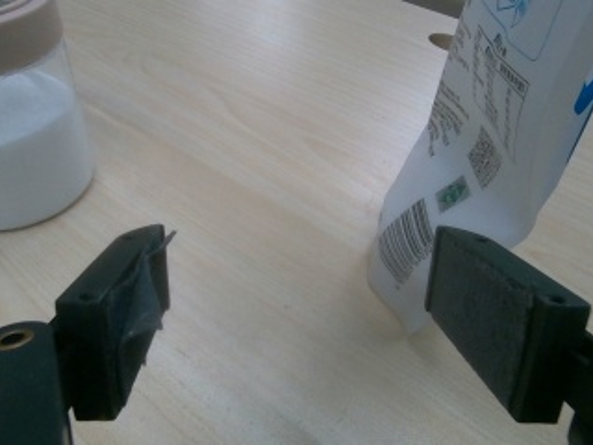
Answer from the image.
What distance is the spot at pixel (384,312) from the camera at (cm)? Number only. 18.5
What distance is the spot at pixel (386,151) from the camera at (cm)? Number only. 27.4
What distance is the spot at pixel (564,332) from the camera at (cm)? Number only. 7.0
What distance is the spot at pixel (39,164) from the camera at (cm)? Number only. 16.7
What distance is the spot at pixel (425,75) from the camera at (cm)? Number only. 36.5
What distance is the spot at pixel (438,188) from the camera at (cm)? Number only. 16.2
